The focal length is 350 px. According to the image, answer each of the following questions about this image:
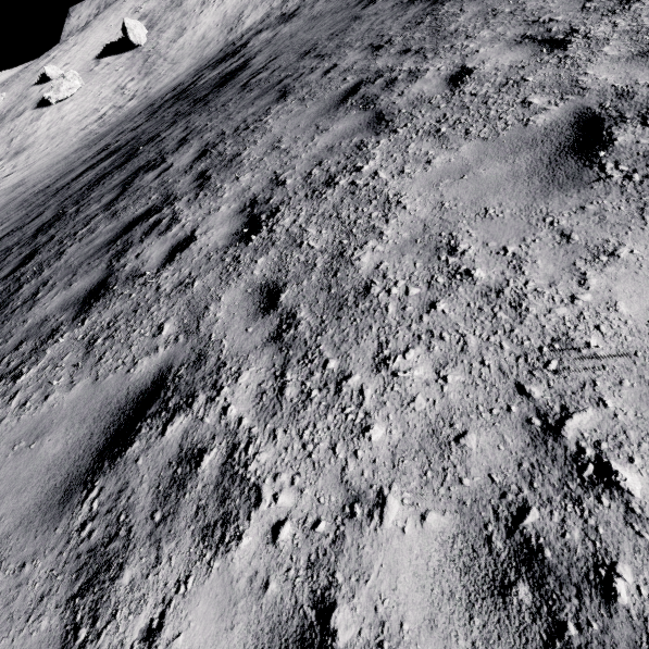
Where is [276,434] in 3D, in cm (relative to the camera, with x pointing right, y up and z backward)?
(-28, -64, -204)

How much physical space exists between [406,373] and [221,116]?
937 cm

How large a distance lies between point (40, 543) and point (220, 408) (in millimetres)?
1294

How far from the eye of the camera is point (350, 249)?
9.48 feet

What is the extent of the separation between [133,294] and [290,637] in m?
3.54

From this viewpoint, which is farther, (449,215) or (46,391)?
(46,391)

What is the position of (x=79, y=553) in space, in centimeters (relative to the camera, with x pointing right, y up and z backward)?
(-138, -130, -200)

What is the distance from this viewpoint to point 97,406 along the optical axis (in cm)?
280

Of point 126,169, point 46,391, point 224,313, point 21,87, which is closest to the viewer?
point 224,313

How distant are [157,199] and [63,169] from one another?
638 inches

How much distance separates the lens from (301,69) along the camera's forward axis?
8.75 m

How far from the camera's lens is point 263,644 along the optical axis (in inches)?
57.1

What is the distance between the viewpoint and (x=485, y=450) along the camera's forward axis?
62.7 inches

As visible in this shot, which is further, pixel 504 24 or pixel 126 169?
pixel 126 169

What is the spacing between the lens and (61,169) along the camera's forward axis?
18.0 meters

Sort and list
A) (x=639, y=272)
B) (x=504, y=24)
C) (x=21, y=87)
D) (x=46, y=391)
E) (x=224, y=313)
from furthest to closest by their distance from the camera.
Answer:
(x=21, y=87) > (x=504, y=24) > (x=46, y=391) > (x=224, y=313) > (x=639, y=272)

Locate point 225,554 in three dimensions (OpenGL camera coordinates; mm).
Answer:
(-485, -1137, -1725)

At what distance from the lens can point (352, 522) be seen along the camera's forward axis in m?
1.61

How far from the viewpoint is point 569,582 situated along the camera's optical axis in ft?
4.04

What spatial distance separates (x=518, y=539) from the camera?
1356mm

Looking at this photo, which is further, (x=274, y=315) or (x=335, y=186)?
(x=335, y=186)

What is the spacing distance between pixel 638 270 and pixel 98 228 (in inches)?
290

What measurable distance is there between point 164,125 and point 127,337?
12.2 meters
